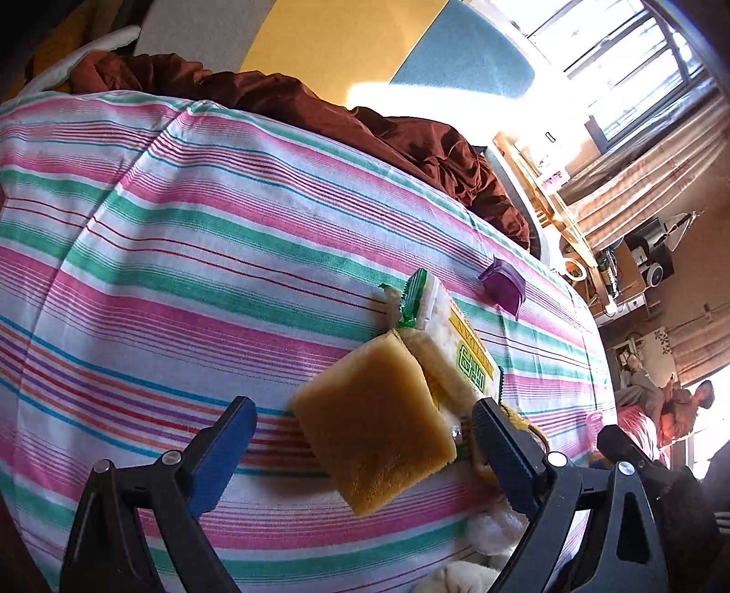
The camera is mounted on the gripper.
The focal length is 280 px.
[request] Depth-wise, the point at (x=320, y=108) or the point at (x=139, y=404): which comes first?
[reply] The point at (x=139, y=404)
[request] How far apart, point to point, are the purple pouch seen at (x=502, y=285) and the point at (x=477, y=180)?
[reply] 35.4 centimeters
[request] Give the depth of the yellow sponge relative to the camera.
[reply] 10.5 centimeters
